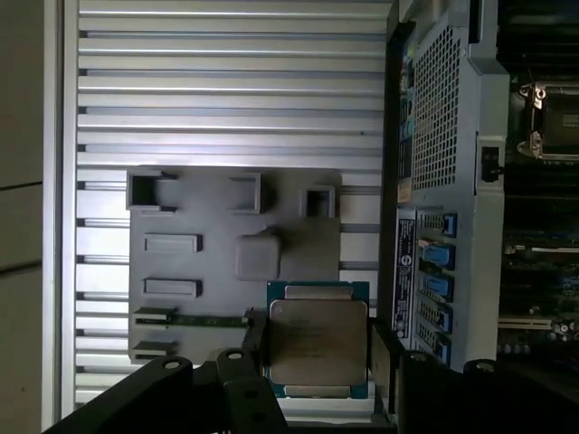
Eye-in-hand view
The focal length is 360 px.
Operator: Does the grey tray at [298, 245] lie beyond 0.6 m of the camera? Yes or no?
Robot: no
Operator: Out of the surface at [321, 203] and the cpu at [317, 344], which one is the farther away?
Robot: the surface at [321, 203]
